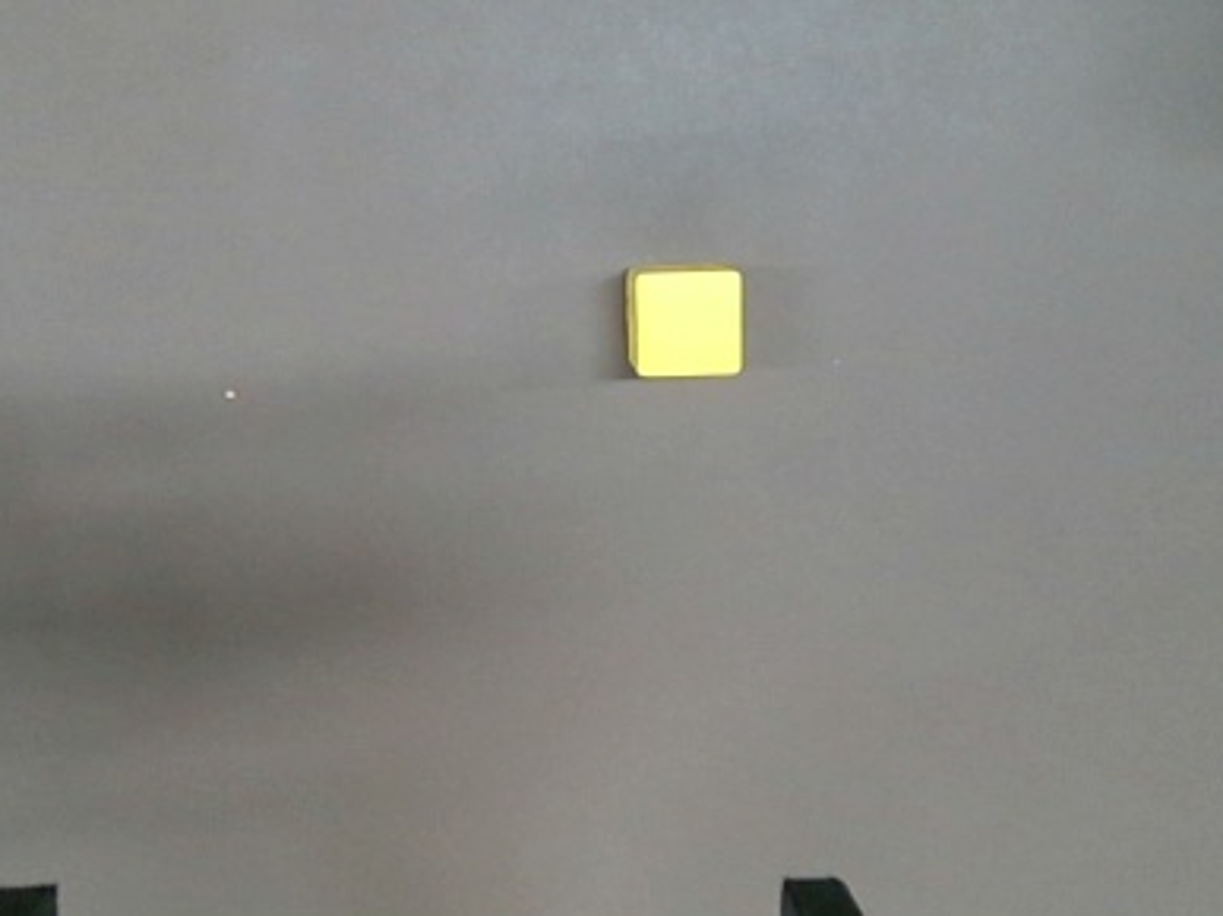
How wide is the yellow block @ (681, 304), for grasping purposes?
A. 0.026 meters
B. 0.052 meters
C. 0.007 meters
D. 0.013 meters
B
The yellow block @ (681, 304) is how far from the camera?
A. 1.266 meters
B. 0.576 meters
B
